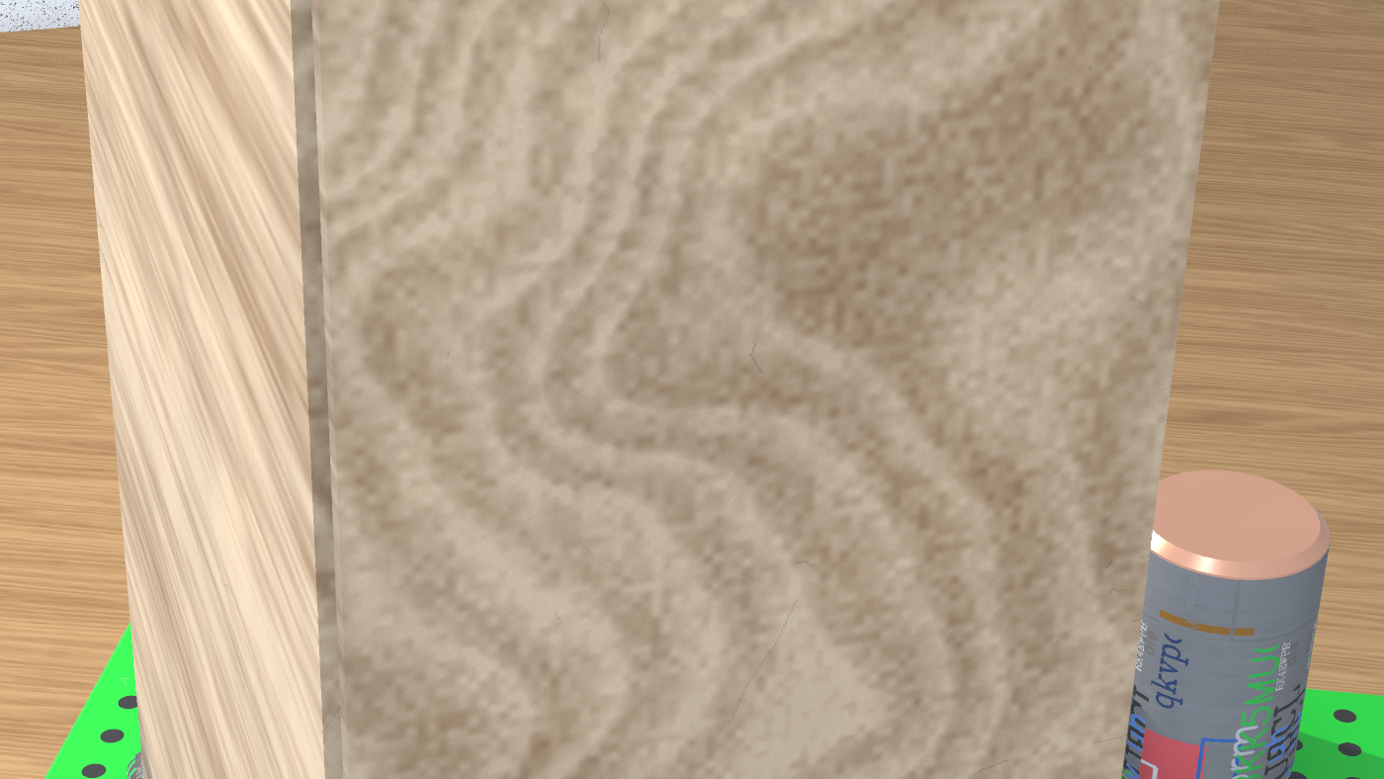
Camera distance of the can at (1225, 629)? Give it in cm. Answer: 100.3 cm
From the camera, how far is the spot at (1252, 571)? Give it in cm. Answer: 99.3 cm
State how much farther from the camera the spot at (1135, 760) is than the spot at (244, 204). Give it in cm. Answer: 52.5 cm
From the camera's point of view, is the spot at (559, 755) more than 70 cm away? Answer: no
